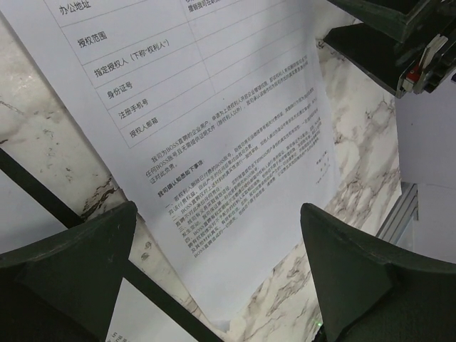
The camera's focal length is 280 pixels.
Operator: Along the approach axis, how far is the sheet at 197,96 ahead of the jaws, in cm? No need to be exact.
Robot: 7
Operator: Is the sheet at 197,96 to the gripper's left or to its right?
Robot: left
